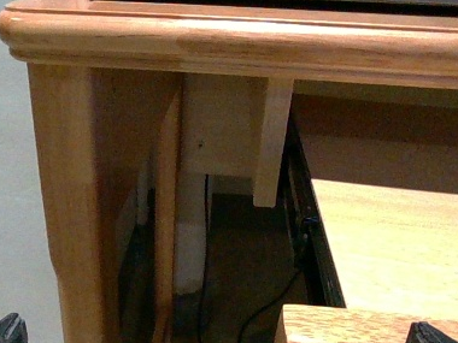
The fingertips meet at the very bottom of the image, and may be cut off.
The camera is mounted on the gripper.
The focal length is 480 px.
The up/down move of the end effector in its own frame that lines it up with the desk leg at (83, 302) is 15.5 centimetres down.
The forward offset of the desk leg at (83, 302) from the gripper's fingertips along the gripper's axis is 21.1 centimetres.
